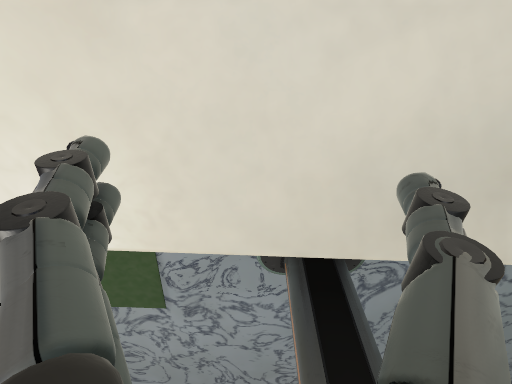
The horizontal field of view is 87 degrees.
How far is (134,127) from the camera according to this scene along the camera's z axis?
0.853 feet

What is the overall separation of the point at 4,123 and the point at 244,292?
1.41m

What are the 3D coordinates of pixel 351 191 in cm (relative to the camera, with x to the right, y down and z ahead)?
(10.4, -0.1, 29.6)

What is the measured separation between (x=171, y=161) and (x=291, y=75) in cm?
14.3

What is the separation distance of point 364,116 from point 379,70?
1.57 inches

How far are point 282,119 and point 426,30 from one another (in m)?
0.13

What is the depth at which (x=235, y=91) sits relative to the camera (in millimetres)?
243

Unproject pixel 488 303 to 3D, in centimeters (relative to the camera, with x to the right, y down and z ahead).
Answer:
(5.4, 2.6, 6.3)

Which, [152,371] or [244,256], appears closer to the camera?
[244,256]

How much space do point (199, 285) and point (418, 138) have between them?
1418mm

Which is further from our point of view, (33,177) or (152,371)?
(152,371)

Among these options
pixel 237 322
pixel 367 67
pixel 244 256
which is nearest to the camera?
pixel 367 67

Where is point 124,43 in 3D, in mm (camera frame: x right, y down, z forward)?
(-109, -123, 224)

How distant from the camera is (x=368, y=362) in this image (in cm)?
64.0

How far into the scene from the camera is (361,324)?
28.57 inches

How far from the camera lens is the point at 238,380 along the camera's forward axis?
2013 millimetres

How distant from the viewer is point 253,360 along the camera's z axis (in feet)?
6.13

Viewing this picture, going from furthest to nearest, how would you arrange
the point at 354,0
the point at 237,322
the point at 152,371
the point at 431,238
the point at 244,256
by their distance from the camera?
the point at 152,371 → the point at 237,322 → the point at 244,256 → the point at 354,0 → the point at 431,238

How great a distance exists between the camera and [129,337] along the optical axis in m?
1.73

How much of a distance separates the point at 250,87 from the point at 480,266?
0.21 m

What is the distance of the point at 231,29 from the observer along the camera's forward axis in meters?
0.22

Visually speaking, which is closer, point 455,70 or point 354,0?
point 354,0

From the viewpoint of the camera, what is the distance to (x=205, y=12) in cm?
21.2
